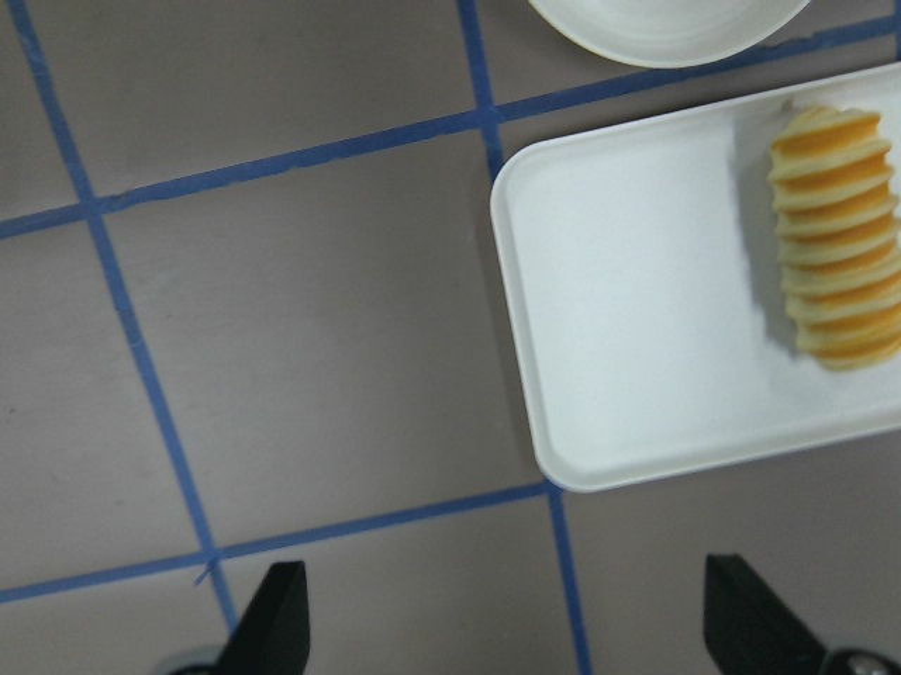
Left/right offset of the white tray located at <662, 366> with respect to the end effector? Answer in m.
Answer:
right by 0.120 meters
how much further does the gripper need to advance to be level with the white tray located at <662, 366>
Answer in m.
Answer:
0.258 meters
vertical offset of the white tray located at <662, 366> from the tool axis in the gripper's own frame? Answer in m.
Answer:
up by 0.016 meters
